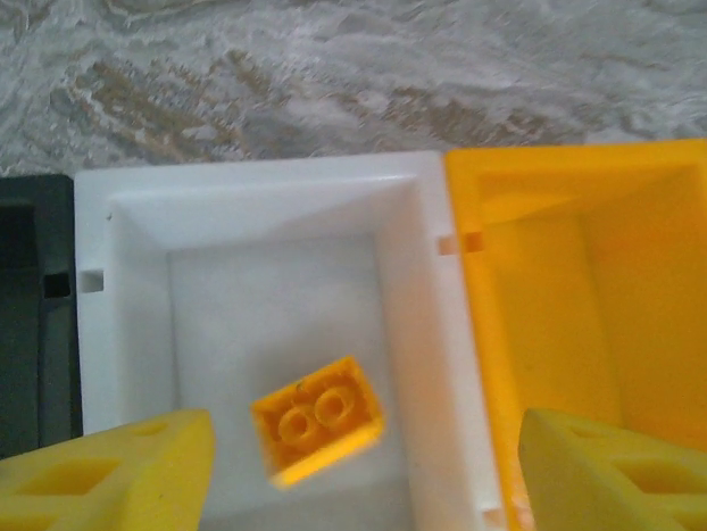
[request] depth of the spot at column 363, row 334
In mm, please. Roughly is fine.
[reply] Looks like 219 mm.
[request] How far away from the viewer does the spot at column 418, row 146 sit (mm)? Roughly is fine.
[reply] I'd say 245 mm.
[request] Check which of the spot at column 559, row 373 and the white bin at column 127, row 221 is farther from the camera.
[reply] The spot at column 559, row 373 is deeper.
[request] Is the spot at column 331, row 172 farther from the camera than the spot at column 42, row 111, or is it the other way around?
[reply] I'd go with the spot at column 42, row 111.
